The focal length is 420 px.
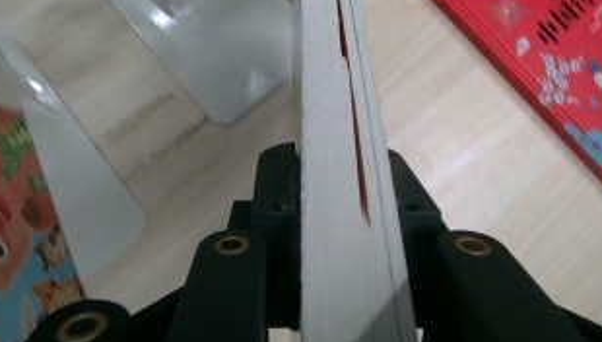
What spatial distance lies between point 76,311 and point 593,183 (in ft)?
1.040

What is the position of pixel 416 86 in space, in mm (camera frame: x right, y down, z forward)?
(73, -54, 268)

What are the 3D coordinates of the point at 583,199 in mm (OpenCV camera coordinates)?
(185, 18, 281)

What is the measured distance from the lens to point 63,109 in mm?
229

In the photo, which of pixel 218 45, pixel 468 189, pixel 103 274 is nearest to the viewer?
pixel 103 274

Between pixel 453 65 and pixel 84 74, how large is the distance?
0.227 meters

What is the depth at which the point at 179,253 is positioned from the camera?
23.5cm

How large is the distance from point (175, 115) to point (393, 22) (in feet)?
0.491

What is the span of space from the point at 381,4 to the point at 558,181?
163 mm

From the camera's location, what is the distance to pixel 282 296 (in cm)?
8.1

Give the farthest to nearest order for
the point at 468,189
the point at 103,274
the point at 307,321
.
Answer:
the point at 468,189 > the point at 103,274 > the point at 307,321

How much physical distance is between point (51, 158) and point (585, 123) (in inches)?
12.83

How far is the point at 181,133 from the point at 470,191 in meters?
0.181

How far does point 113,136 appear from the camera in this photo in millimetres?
233

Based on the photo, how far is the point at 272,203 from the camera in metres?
0.085

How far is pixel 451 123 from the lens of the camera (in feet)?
0.886

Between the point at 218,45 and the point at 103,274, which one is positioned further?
the point at 218,45

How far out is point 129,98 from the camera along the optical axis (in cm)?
23.7

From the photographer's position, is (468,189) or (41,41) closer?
(41,41)

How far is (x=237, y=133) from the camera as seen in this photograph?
0.807ft

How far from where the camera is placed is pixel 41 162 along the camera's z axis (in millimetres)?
225

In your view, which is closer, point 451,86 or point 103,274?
point 103,274

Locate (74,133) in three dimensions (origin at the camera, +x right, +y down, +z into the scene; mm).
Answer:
(-126, -21, 229)
